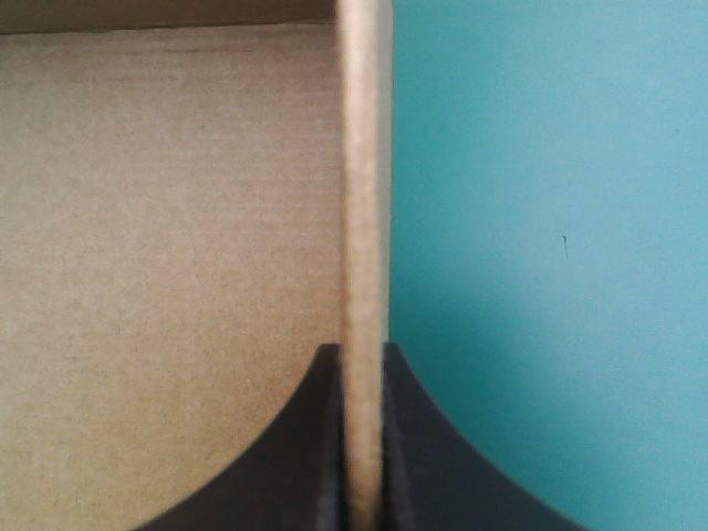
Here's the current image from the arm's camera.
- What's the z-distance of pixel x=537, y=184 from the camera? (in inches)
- About 13.3 in.
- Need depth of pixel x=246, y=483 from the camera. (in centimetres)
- About 6.9 cm.
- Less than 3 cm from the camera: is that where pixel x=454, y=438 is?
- no
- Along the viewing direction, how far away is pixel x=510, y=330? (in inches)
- About 12.5 in from the camera.
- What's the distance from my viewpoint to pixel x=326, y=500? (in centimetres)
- Close to 6.5 cm.
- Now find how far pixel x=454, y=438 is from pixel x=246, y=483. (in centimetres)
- 3.2 cm
